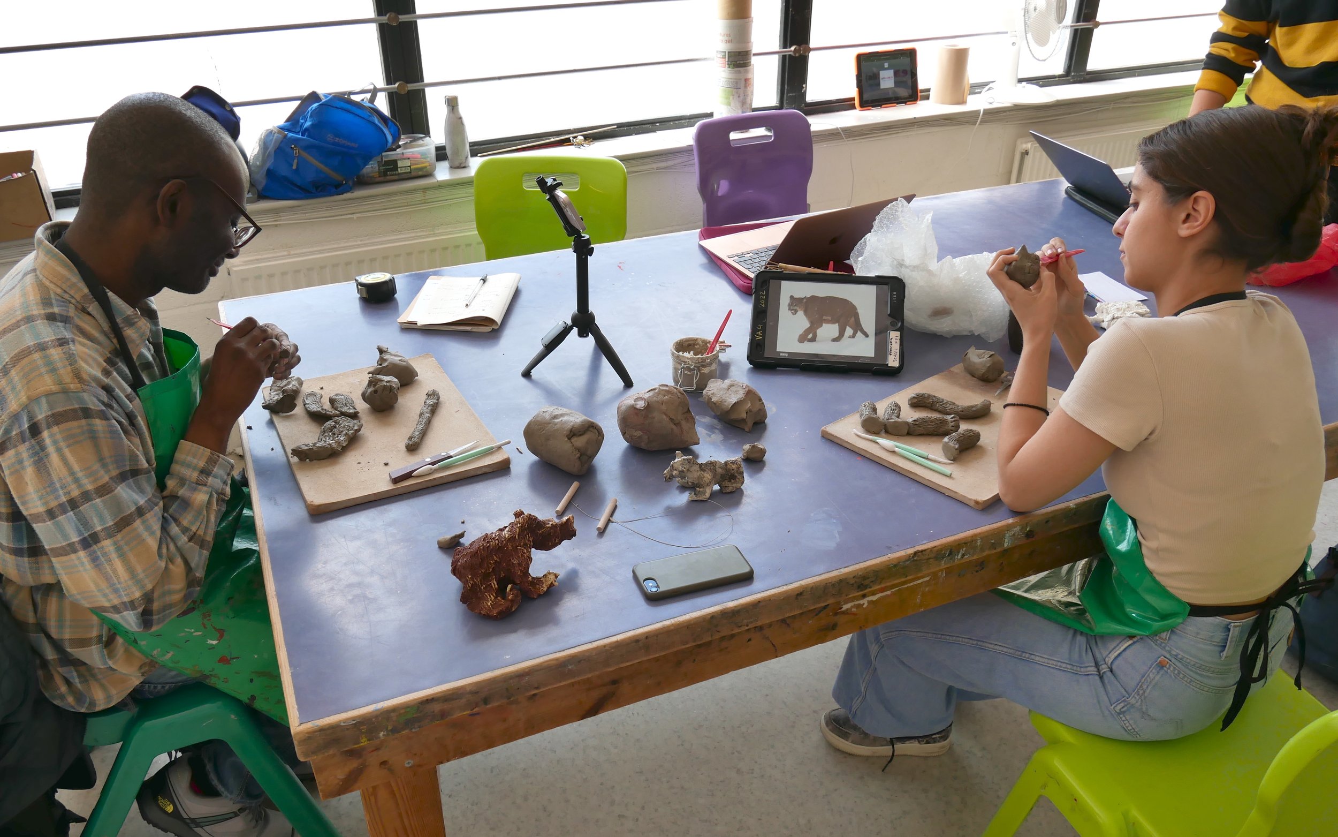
the clay modelling tool at x=459, y=460 depth (from camera) (metres)	1.54
estimated depth of the bubble wrap (metres)	1.89
the clay modelling tool at x=459, y=460–the bubble wrap at x=932, y=277 distance (metres)	0.86
the blue backpack distance to camera (metres)	2.72
depth at the open notebook (metres)	2.01
the black tripod depth (from camera) (metres)	1.79
far object point x=850, y=3 vs point x=56, y=16	point x=850, y=3
3D distance between the open notebook at x=455, y=298 and the black tripod at x=582, y=287 (metres)	0.33
